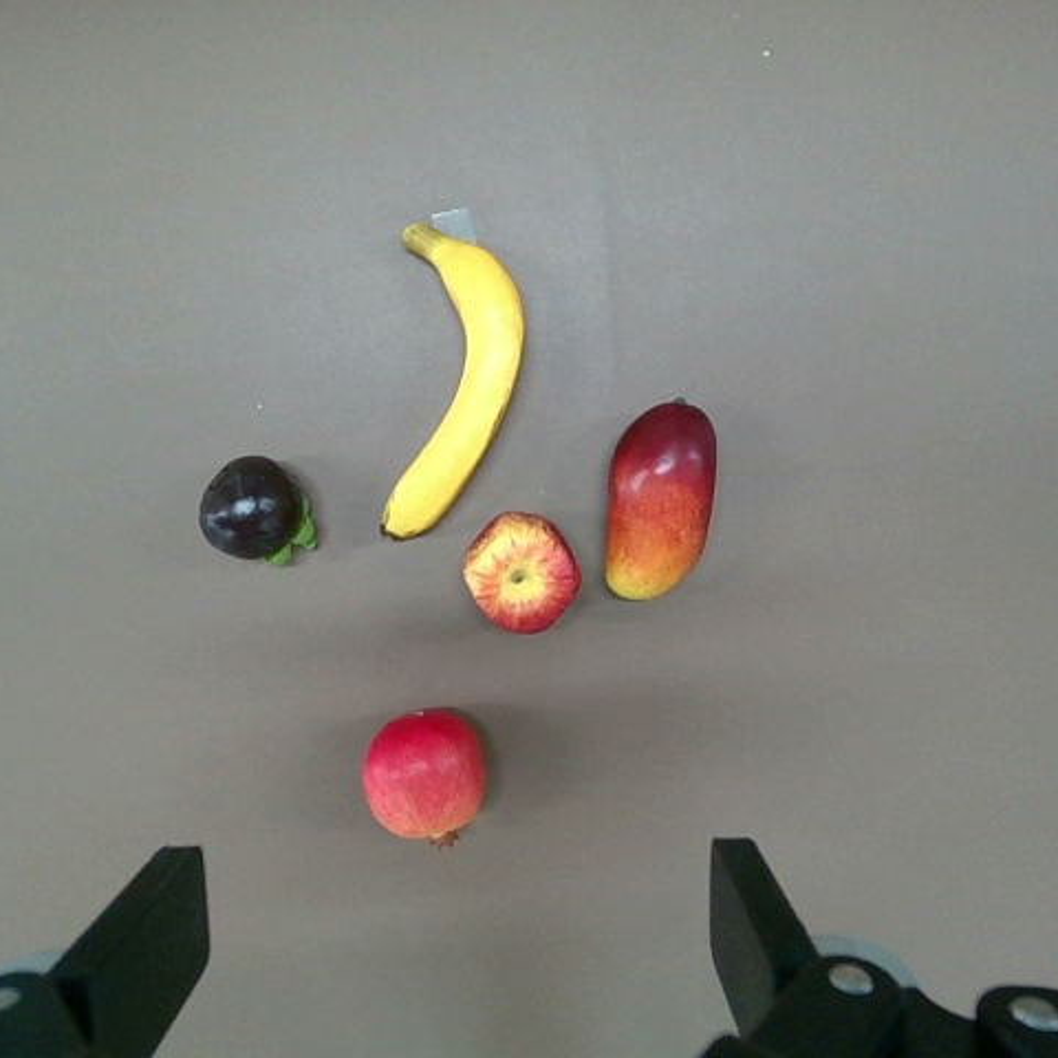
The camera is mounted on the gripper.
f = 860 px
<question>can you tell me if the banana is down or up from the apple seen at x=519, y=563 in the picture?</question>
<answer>up</answer>
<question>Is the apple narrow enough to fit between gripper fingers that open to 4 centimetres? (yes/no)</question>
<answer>no</answer>
